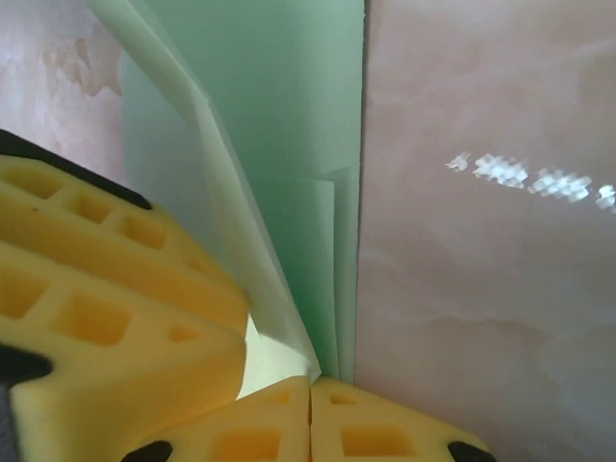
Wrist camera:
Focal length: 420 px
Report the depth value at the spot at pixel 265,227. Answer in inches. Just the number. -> 3.7
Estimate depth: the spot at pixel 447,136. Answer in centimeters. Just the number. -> 6.8
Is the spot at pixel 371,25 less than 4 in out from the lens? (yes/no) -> Yes
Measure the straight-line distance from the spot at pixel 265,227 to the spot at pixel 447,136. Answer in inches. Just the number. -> 1.8
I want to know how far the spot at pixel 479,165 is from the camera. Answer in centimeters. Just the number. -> 6.5
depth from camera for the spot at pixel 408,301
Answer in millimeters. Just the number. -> 75
